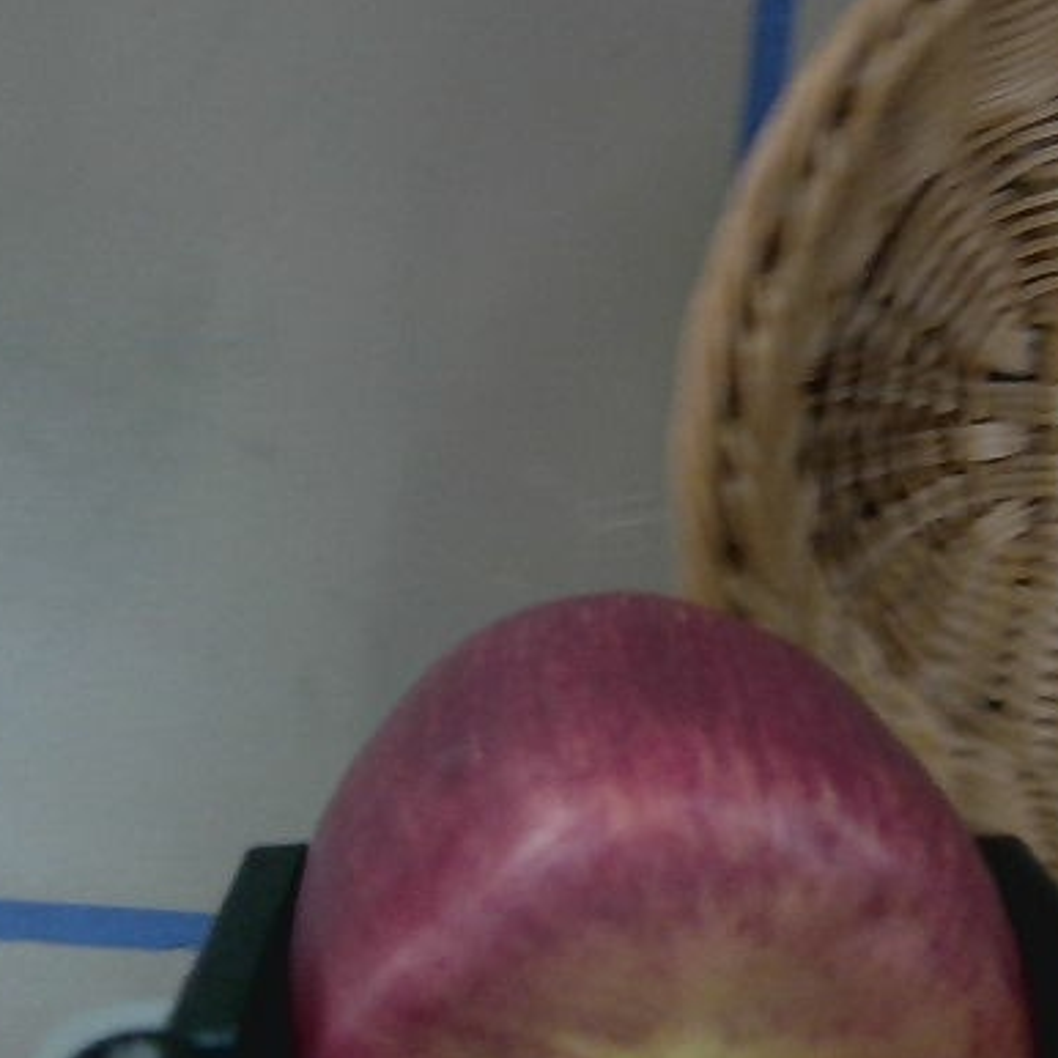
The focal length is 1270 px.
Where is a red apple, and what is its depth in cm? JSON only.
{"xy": [629, 853], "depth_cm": 12.4}
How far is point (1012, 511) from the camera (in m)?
0.29
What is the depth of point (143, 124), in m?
0.28
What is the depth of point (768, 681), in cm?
14.4
